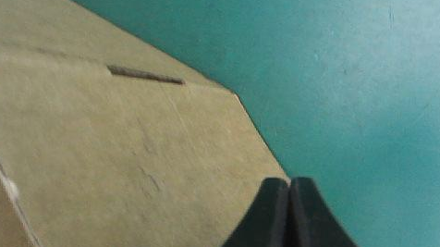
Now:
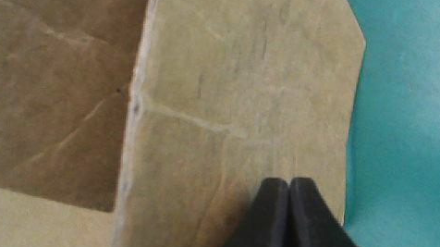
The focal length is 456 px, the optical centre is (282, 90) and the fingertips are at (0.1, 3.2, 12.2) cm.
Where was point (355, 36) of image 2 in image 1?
[224, 99]
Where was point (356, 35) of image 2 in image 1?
[225, 98]
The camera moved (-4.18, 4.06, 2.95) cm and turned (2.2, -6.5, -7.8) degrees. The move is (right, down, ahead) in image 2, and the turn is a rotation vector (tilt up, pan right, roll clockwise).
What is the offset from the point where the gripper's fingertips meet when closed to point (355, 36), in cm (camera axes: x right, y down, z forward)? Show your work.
Match in image 1: (224, 99)
Lens distortion: small
With the camera's turn undone = (224, 99) rotated by (-2.2, 6.5, 7.8) degrees = (274, 112)
Disparity in x = 274 - 355 = -81 px
Pixels from centre = 274 - 282 = -8 px
Depth = (focal length * move right - pixels from centre * move ahead) / disparity = (456 * (-4.18) - (-8) * 2.95) / (-81) = (-1906.08 - (-23.6)) / (-81) = -1882.48 / (-81) = 23.2 cm
Right of the camera = (x - centre x) * depth / focal length = (355 - 282) * 23.2 / 456 = 3.7 cm
Down from the camera = (y - centre y) * depth / focal length = (36 - 90) * 23.2 / 456 = -2.7 cm
From the fingertips = (right, down, depth) - fingertips = (3.7, -2.7, 23.2) - (0.1, 3.2, 12.2) = (3.6, -5.9, 11.0) cm
Would the fingertips close on that exact spot? no
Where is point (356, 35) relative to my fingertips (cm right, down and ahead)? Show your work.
Match in image 1: (225, 98)
Lens distortion: small
With the camera's turn undone = (225, 98) rotated by (-2.2, 6.5, 7.8) degrees = (275, 111)
Disparity in x = 275 - 356 = -81 px
Pixels from centre = 275 - 282 = -7 px
Depth = (focal length * move right - pixels from centre * move ahead) / disparity = (456 * (-4.18) - (-7) * 2.95) / (-81) = (-1906.08 - (-20.65)) / (-81) = -1885.43 / (-81) = 23.3 cm
Right of the camera = (x - centre x) * depth / focal length = (356 - 282) * 23.3 / 456 = 3.8 cm
Down from the camera = (y - centre y) * depth / focal length = (35 - 90) * 23.3 / 456 = -2.8 cm
From the fingertips = (right, down, depth) - fingertips = (3.8, -2.8, 23.3) - (0.1, 3.2, 12.2) = (3.7, -6.0, 11.1) cm
Would the fingertips close on that exact spot? no
